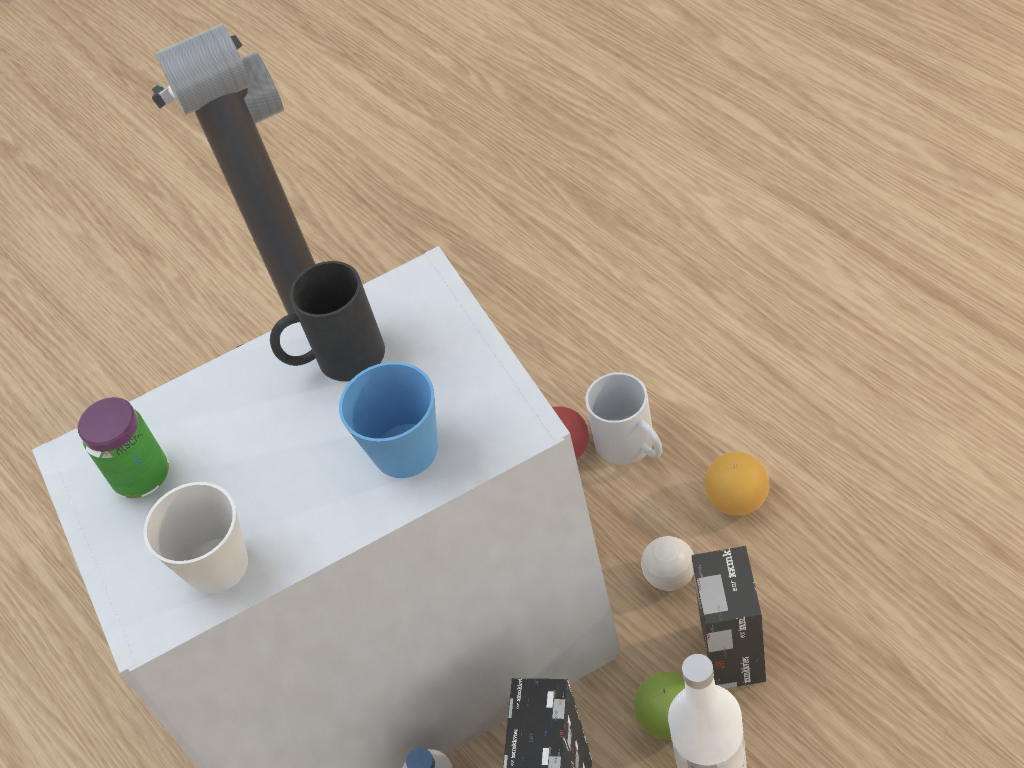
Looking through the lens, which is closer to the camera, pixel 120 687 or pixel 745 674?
pixel 745 674

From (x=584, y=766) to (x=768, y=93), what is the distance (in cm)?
115.0

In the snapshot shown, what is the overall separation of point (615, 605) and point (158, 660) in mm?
660

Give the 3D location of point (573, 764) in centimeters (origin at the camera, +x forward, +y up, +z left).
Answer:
(162.4, -40.6, -6.6)

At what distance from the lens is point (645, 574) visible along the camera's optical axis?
185.7cm

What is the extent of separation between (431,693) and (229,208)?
102.3 cm

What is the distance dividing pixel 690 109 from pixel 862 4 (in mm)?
350

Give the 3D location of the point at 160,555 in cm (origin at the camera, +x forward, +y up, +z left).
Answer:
(138.6, -15.6, 32.1)

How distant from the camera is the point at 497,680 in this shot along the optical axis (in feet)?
5.700

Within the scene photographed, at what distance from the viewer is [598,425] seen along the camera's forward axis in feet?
6.396

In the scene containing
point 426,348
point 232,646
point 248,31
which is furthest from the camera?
point 248,31

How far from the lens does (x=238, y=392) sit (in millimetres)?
1571

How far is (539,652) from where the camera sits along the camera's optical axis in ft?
5.705

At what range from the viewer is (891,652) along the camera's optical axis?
70.33 inches

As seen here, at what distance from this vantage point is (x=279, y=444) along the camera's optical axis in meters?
1.522

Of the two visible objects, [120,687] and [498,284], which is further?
[498,284]

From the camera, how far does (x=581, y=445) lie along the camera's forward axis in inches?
78.01
